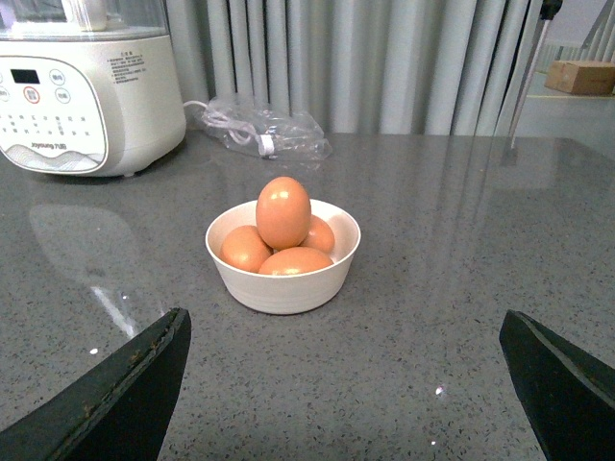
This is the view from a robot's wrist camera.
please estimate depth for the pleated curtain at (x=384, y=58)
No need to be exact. 0.66 m.
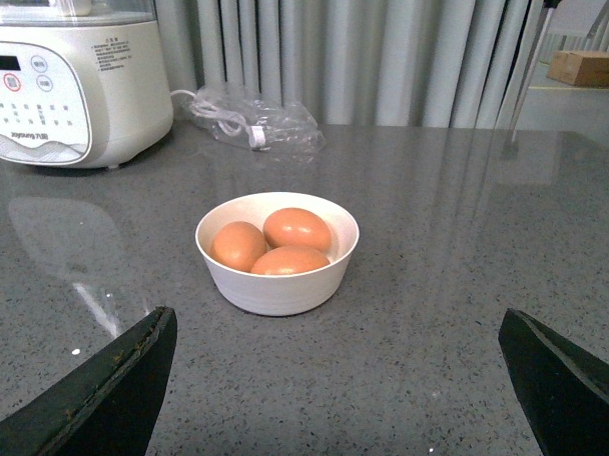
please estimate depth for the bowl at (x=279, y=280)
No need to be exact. 0.25 m.
